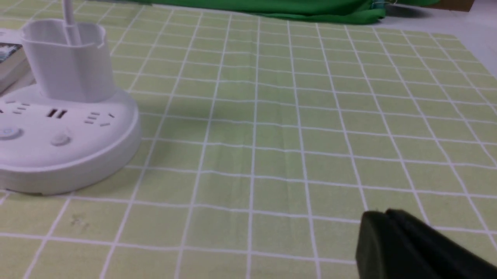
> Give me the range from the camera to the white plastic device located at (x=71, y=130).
about 294 mm
